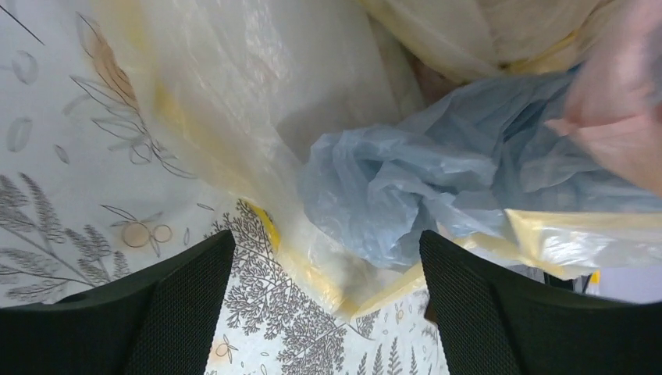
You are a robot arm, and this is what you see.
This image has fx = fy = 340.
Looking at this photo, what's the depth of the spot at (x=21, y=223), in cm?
About 12.3 centimeters from the camera.

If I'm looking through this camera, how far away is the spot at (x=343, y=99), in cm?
It's about 22.1 centimeters away.

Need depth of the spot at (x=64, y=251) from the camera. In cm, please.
Close to 13.2 centimeters.

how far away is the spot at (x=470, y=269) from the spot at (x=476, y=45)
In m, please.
Best guess: 0.169 meters.

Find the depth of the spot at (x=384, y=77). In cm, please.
24.3 centimeters from the camera.

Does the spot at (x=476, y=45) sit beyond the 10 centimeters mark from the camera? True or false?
true

